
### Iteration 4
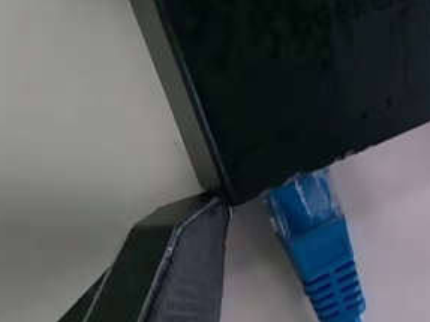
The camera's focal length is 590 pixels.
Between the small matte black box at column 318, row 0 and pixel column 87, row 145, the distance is 45 millimeters.
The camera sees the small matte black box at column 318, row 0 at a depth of 93 millimeters.
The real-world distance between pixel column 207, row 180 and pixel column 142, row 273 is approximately 30 millimeters.

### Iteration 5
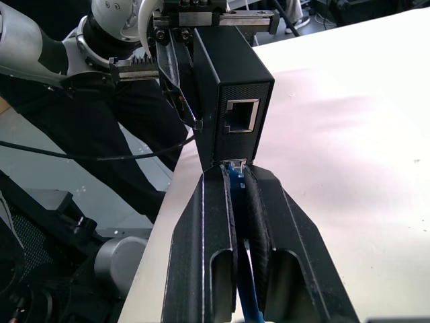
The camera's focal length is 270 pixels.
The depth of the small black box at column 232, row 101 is 93 millimeters.
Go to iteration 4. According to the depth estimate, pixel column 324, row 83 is 95 millimeters from the camera.
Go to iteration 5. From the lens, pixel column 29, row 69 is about 269 millimeters away.
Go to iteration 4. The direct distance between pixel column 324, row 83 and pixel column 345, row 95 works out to 4 millimeters.
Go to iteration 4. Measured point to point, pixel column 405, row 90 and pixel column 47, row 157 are 60 millimeters apart.
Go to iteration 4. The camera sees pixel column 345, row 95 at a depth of 96 millimeters.
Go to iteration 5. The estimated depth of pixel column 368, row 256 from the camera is 179 millimeters.
